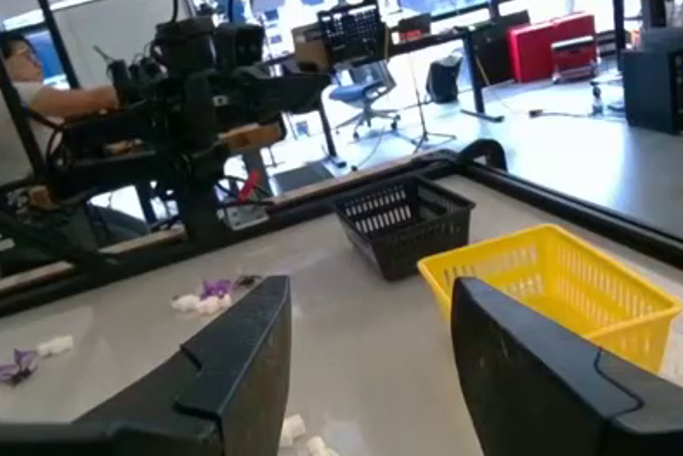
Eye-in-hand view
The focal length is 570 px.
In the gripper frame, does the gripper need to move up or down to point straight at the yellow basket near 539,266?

down

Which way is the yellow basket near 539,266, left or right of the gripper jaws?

right

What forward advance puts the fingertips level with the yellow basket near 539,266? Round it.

30cm

